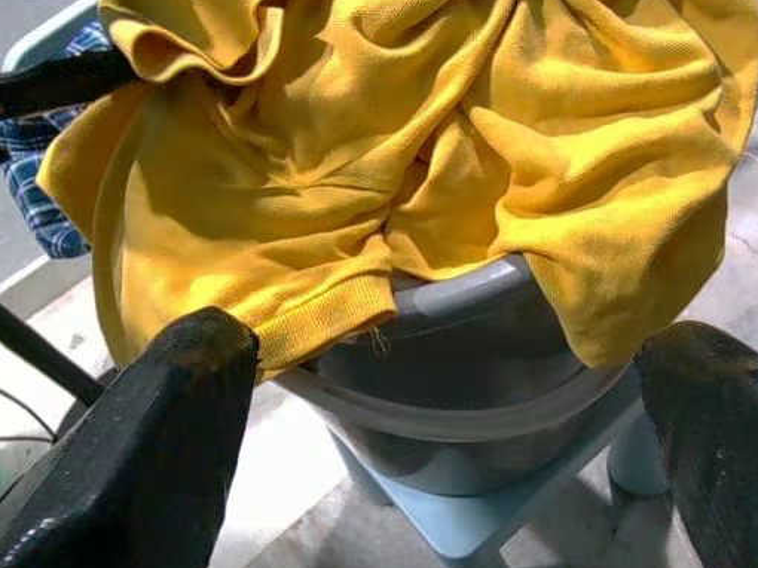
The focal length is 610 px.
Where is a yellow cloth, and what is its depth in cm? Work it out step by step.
Pixel: (326, 137)
Edges: (39, 176), (727, 176)
Apparent span = 727 - 39 = 688 px
True span ≈ 27.5 cm
Depth = focal length × true span / apparent span = 610 × 27.5 / 688 = 24.4 cm
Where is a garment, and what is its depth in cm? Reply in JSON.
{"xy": [26, 139], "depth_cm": 31.8}
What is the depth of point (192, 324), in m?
0.094
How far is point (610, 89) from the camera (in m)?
0.241
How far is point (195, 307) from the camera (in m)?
0.223
